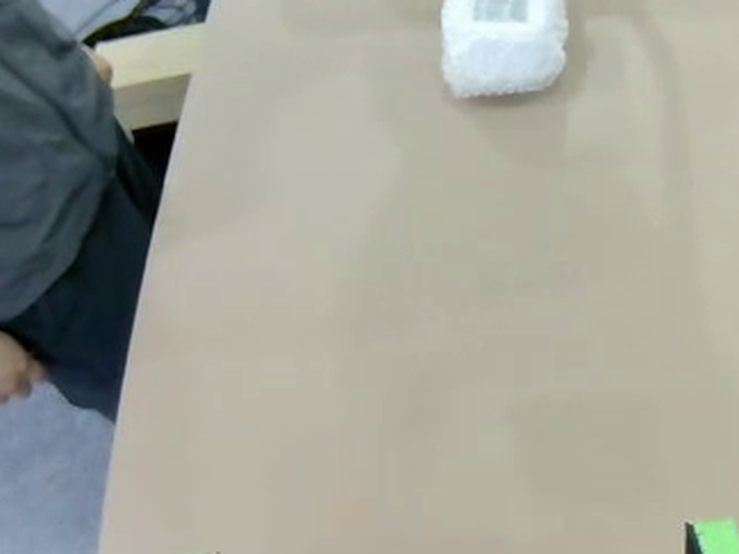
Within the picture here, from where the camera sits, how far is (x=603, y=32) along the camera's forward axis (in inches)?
25.95

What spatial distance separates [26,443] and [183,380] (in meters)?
1.272

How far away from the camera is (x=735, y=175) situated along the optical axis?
1.860ft

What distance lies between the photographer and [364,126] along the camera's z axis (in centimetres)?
65.6

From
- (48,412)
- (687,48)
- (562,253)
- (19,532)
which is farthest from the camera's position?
(48,412)

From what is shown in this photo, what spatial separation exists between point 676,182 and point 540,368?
0.179 metres

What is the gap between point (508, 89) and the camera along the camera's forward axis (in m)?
0.625

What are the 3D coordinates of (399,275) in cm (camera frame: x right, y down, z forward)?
(2.1, -0.1, 58.1)

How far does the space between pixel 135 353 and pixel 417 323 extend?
211mm

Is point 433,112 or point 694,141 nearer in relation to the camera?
point 694,141

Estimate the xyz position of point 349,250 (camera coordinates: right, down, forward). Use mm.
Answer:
(-15, -19, 601)

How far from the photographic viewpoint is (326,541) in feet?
1.635

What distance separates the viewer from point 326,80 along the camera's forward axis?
691 mm

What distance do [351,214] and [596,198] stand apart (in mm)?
181

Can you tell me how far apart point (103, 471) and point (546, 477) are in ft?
4.282

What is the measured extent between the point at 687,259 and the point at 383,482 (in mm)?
257

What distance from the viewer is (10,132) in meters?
0.663

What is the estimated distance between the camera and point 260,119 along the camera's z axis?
0.683 metres

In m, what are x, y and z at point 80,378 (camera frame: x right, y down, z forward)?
(-0.325, 0.109, 0.886)

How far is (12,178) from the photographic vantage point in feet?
2.223

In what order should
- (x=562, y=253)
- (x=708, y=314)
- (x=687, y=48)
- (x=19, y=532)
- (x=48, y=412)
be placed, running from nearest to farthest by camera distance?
(x=708, y=314) < (x=562, y=253) < (x=687, y=48) < (x=19, y=532) < (x=48, y=412)

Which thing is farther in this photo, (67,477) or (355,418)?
(67,477)

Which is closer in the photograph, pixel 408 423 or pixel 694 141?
pixel 408 423
